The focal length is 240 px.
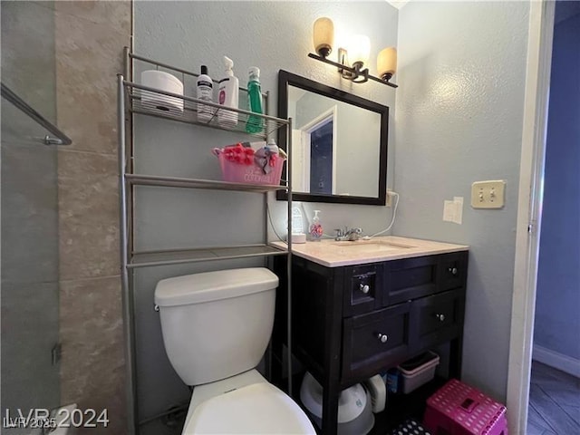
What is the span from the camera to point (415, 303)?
1009 mm

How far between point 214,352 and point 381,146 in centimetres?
144

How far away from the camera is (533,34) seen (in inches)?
39.8

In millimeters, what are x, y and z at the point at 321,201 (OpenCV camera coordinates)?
(174, -88, 1333)

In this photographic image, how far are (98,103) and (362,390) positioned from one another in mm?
1550

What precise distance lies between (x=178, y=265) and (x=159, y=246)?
0.36 feet

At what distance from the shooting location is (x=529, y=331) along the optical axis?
1.03 m

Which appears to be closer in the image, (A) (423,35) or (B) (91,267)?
(B) (91,267)

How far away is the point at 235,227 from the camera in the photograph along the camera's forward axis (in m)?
1.11

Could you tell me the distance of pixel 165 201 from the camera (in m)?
0.97

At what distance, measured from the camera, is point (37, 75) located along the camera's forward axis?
0.72 metres

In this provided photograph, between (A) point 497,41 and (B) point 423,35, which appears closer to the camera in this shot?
(A) point 497,41

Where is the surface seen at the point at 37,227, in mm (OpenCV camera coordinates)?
(-764, 29, 725)

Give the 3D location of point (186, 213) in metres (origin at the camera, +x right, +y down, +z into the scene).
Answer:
(-0.44, -0.02, 1.01)

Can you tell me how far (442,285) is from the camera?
3.64ft

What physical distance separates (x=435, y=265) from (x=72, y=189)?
4.74 ft

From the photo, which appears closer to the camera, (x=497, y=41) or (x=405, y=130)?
(x=497, y=41)

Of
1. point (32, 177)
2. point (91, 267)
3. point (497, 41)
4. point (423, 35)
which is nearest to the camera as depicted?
point (32, 177)

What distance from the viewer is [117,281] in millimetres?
886

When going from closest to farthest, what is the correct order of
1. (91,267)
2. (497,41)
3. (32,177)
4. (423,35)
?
1. (32,177)
2. (91,267)
3. (497,41)
4. (423,35)

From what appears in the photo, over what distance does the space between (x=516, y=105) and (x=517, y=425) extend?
1.41 meters

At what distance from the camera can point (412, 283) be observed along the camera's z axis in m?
1.01

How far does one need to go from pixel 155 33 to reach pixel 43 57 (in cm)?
38
